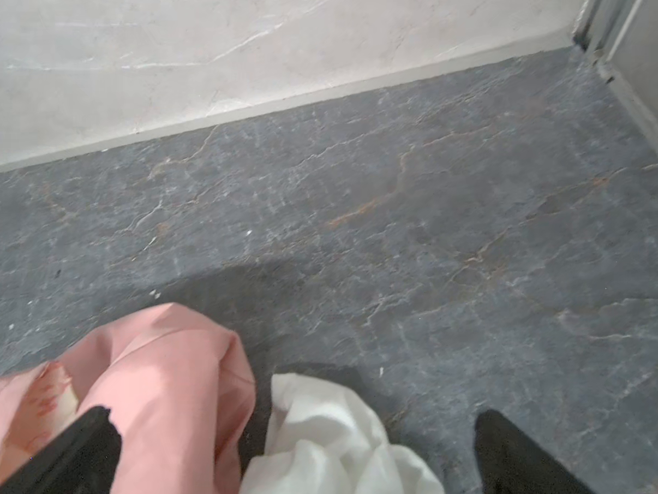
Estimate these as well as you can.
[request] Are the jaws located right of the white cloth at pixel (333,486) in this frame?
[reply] No
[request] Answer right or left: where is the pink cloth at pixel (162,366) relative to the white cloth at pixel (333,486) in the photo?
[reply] Left
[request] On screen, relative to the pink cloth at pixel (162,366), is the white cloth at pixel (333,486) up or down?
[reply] Down
